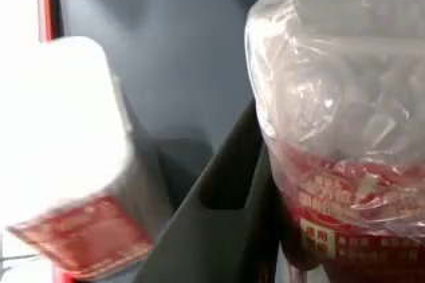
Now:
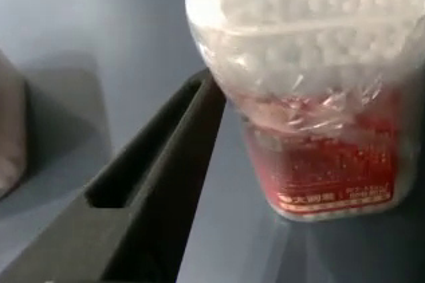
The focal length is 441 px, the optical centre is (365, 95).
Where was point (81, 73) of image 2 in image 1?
[195, 144]
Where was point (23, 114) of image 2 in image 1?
[160, 178]
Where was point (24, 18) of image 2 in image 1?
[139, 92]
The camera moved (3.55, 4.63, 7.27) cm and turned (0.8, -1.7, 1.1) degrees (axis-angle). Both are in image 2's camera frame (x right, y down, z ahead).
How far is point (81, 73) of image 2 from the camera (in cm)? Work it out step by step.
Match in image 1: (195, 144)
Lens distortion: too large to triangulate
Estimated depth ≈ 20.1 cm
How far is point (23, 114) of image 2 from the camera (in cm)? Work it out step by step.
Match in image 1: (160, 178)
Lens distortion: too large to triangulate
Estimated depth ≈ 18.6 cm
